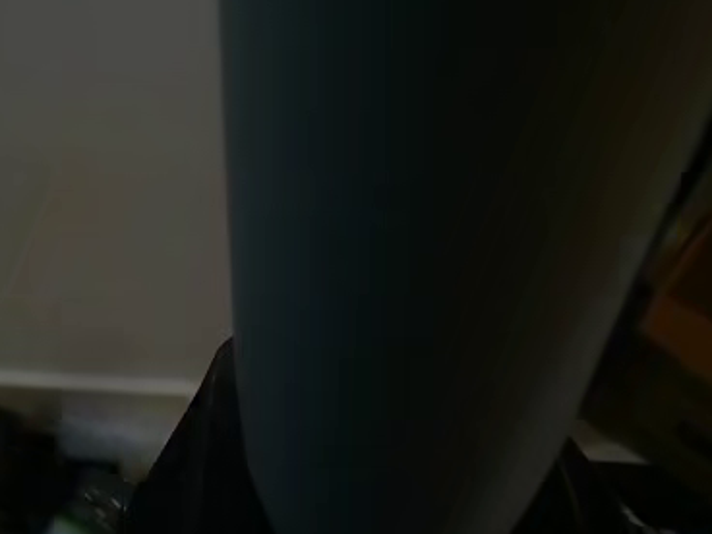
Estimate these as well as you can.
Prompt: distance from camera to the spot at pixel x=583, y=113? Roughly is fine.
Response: 0.05 m or so.

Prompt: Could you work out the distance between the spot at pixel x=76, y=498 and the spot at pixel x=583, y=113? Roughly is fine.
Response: Roughly 0.81 m in a straight line.

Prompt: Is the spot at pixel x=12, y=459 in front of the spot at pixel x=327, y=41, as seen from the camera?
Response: nope

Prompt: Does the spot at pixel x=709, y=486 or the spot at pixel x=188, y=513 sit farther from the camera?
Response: That's the spot at pixel x=709, y=486.

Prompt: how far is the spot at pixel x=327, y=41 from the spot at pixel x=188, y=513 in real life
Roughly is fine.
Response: Roughly 0.04 m in a straight line.

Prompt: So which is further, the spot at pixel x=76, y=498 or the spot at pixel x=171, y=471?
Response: I'd go with the spot at pixel x=76, y=498.

